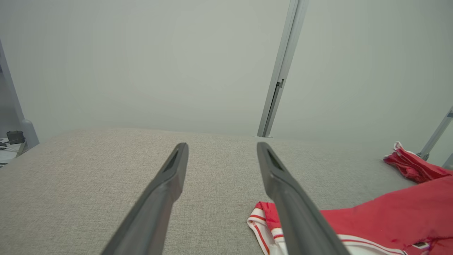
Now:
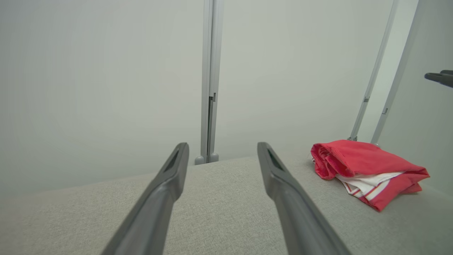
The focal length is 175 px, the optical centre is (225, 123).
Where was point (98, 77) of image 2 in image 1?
[194, 53]
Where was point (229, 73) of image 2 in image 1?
[300, 62]
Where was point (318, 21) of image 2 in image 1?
[408, 18]
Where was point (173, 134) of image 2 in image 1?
[240, 110]
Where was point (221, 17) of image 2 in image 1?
[304, 8]
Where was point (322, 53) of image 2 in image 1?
[406, 53]
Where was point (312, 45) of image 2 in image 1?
[397, 43]
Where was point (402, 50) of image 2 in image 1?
out of view
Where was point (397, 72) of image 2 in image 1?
out of view
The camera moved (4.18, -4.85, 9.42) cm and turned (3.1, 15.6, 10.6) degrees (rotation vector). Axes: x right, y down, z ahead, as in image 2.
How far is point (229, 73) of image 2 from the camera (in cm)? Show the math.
In image 1: (300, 62)
Lens distortion: small
Corrected for the turn = (300, 62) rotated by (-3.1, -15.6, -10.6) degrees = (237, 69)
Disparity in x = 237 - 229 = 8 px, too small to triangulate
Depth ≈ 67.1 cm
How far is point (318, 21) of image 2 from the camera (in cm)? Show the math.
In image 1: (408, 18)
Lens distortion: too large to triangulate
Depth ≈ 72.7 cm
